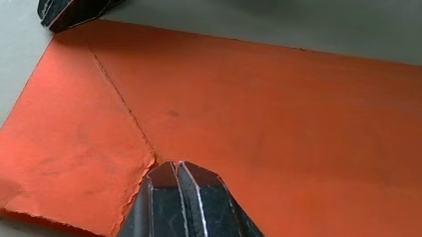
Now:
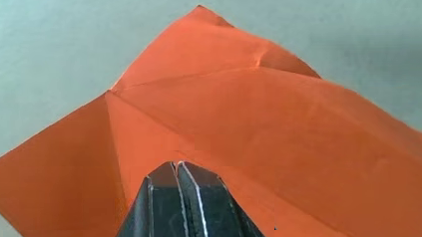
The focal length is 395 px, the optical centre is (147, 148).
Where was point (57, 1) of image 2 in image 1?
out of view
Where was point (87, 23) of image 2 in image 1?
out of view
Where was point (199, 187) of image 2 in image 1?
on the gripper
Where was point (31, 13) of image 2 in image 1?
out of view
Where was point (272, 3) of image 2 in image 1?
out of view
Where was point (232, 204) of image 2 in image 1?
on the gripper
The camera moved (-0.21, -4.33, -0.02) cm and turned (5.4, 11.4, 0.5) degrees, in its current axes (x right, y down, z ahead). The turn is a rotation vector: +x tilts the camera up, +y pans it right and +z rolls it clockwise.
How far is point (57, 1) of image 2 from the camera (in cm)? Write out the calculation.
Same point in image 1: out of view, so can't triangulate
Estimated depth ≈ 18.5 cm
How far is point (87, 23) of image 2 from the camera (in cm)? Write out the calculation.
Same point in image 1: out of view, so can't triangulate
Estimated depth ≈ 17.9 cm
